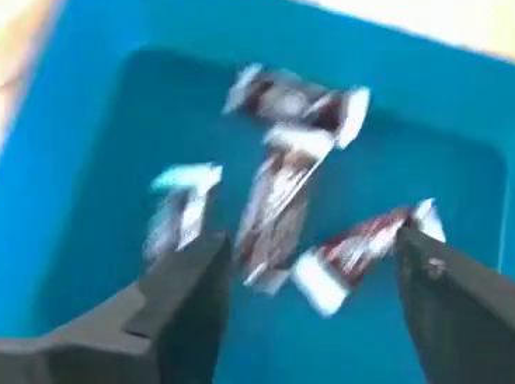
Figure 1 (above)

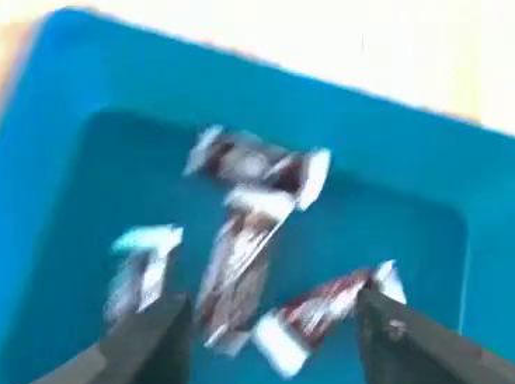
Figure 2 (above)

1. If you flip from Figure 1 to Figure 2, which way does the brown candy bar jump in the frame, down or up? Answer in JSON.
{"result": "down"}
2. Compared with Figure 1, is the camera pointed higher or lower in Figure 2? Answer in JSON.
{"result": "higher"}
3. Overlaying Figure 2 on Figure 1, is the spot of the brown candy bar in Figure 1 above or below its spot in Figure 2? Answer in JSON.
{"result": "above"}
